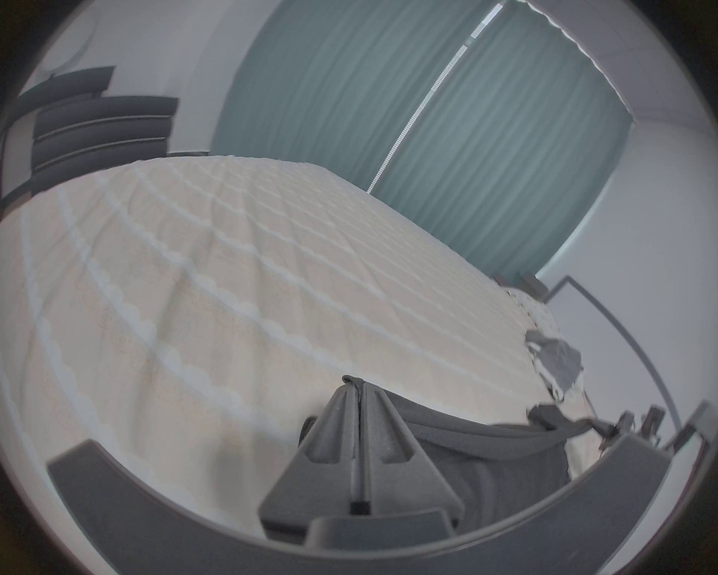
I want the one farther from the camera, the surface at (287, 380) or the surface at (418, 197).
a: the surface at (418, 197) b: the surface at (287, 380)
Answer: a
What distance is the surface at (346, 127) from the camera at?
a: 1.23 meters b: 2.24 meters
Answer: a
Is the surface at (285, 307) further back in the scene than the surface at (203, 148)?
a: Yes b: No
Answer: b
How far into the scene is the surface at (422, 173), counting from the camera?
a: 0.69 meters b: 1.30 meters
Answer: b
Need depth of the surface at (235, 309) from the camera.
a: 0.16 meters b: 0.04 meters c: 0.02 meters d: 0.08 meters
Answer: a
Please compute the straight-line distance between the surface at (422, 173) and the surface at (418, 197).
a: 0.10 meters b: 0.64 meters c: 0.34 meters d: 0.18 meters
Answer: d
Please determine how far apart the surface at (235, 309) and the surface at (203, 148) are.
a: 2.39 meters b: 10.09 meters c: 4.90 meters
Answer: a
